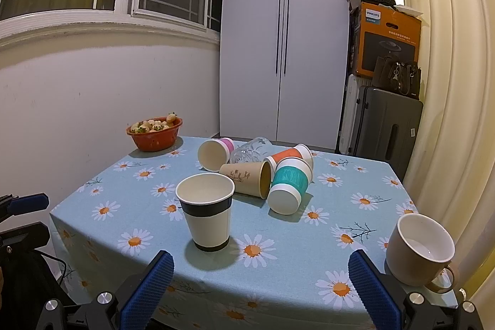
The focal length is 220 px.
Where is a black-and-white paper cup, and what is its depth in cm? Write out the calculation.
Location: (204, 195)
Edge pixels: (199, 174), (226, 245)
Size in the image = √((226 − 199)² + (245 − 174)²) = 76 px
Real size ≈ 10.6 cm
Depth = focal length × real size / size in the image = 220 × 10.6 / 76 = 30.7 cm
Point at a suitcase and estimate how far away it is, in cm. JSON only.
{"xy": [387, 118], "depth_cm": 103.2}
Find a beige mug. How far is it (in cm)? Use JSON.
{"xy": [428, 248], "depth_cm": 25.5}
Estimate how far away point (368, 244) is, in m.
0.311
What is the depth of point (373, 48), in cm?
101.9
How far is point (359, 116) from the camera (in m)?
1.235
